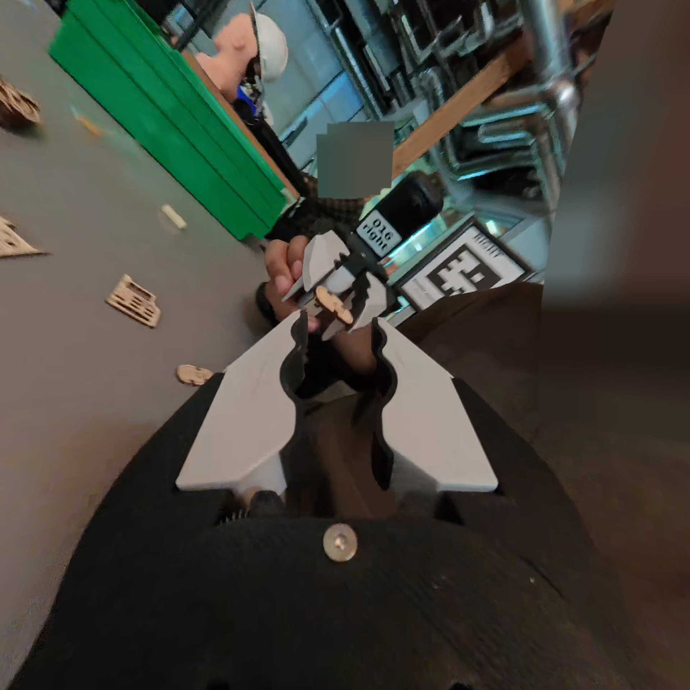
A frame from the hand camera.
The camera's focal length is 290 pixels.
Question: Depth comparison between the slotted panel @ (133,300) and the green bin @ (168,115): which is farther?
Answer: the green bin

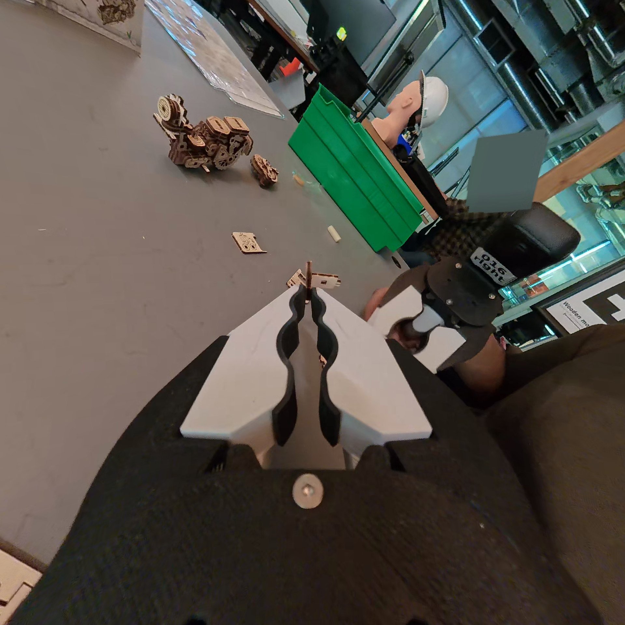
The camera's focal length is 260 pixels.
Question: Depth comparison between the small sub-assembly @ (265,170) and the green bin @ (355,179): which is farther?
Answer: the green bin

